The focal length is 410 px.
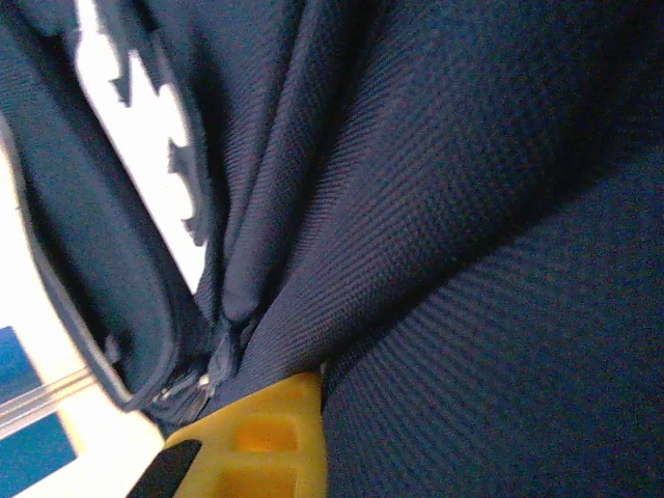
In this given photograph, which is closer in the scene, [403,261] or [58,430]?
[403,261]

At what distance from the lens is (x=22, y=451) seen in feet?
2.299

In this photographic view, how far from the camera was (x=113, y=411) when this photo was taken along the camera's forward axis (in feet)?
2.567

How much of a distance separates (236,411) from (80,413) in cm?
87.2

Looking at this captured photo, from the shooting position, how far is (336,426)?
6.4 cm

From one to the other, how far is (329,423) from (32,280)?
0.589 metres

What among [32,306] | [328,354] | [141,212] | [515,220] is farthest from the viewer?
[32,306]

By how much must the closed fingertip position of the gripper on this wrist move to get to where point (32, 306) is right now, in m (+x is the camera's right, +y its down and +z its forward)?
(-0.412, 0.046, 0.463)

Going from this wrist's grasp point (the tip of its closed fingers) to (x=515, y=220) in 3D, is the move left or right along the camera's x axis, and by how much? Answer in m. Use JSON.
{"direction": "right", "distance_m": 0.024}

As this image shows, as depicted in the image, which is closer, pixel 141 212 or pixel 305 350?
pixel 305 350

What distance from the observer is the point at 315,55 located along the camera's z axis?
73 mm

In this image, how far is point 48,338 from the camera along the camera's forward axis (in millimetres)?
640

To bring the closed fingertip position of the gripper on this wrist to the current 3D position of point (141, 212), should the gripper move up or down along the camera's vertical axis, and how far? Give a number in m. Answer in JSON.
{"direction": "up", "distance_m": 0.049}

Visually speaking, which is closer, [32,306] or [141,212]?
[141,212]

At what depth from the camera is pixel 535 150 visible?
0.050 meters

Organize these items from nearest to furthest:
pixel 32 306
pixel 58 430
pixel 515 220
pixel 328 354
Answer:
pixel 515 220, pixel 328 354, pixel 32 306, pixel 58 430

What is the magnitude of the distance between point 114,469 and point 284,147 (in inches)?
33.76

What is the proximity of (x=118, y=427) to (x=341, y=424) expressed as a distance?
0.871 meters

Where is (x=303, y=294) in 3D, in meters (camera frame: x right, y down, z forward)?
(-0.005, 0.009, 0.081)

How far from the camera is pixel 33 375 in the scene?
0.694 meters

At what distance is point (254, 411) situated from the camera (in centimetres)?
7.3

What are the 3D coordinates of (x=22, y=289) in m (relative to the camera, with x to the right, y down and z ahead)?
(-0.396, 0.053, 0.519)

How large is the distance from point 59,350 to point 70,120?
0.658m

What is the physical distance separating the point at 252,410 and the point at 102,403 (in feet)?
2.862

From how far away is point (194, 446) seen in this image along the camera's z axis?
0.062 meters

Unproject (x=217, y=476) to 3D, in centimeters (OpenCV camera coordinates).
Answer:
(-1.6, 3.2, 5.7)

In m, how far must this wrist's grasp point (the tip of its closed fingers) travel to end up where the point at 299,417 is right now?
0.024
